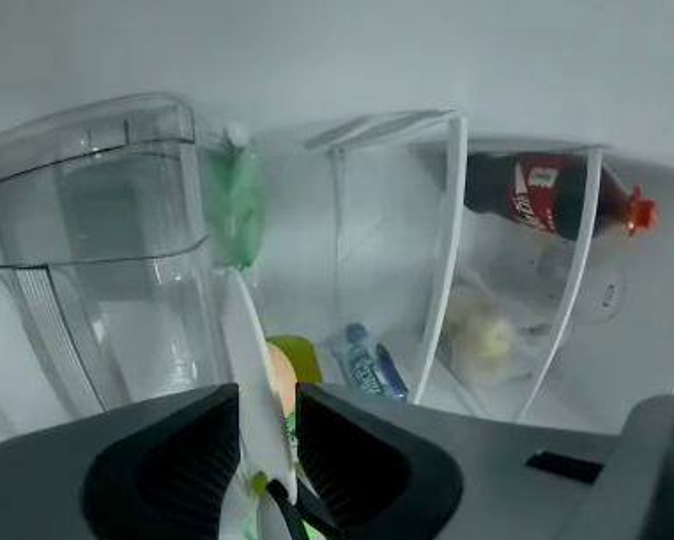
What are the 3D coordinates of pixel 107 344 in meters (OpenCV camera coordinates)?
(-0.123, 0.044, 0.110)

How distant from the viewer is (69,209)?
0.081 m

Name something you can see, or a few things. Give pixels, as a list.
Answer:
- egg [280, 378]
- plate [243, 333]
- cola bottle [545, 195]
- clear bin [94, 245]

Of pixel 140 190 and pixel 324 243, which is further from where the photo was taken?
pixel 324 243

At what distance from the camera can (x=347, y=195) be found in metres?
0.438

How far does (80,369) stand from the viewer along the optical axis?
0.108 meters

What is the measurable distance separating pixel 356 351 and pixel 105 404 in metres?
0.387

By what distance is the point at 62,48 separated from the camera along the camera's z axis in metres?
0.030

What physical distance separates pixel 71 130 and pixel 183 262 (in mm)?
82

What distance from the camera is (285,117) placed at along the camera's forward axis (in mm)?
171

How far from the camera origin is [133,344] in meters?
0.116

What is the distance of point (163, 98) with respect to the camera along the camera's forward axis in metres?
0.086

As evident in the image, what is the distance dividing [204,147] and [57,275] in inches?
7.47

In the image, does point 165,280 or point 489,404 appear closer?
point 165,280

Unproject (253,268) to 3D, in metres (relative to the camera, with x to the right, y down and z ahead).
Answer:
(-0.135, -0.002, 0.422)

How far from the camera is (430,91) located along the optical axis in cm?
11.9

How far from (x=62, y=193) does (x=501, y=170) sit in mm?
463

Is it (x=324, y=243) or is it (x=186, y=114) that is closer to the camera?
(x=186, y=114)
